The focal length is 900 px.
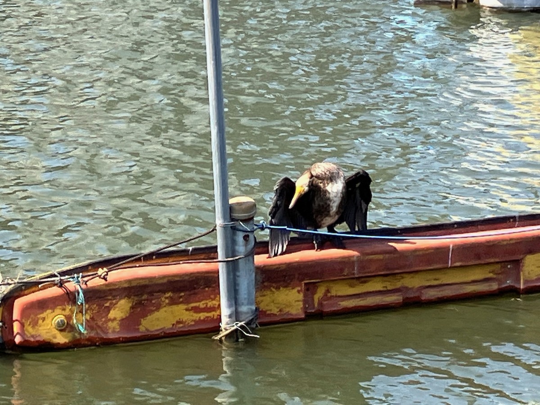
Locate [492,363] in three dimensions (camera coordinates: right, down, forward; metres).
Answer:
(1.78, 1.29, 7.20)

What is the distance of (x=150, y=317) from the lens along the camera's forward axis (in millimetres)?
7223

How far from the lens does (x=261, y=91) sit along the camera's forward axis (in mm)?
15445

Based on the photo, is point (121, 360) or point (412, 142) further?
point (412, 142)

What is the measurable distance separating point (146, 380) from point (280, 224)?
5.54ft

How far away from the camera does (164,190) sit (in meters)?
11.0

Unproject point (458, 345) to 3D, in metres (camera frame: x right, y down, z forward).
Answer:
(1.57, 1.20, 7.50)

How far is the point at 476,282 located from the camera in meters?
8.09

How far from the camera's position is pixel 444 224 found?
8.03 meters

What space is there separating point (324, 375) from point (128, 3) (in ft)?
58.1

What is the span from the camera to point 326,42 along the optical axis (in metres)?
18.9

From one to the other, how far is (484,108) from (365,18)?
25.1 feet

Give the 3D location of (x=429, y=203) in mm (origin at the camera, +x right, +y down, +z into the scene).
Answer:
(1859, 8, 10516)

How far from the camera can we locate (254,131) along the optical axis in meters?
13.3

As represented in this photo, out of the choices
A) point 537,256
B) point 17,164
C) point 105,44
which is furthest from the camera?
point 105,44

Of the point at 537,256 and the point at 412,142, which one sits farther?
the point at 412,142

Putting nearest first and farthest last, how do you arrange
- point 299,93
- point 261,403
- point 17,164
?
1. point 261,403
2. point 17,164
3. point 299,93

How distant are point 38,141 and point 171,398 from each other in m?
7.09

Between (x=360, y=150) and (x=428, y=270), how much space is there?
468 centimetres

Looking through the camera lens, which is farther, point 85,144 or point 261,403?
point 85,144

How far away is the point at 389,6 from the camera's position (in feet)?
74.3

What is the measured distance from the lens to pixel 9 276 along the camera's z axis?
28.8 feet

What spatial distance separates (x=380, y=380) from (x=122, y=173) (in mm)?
5689
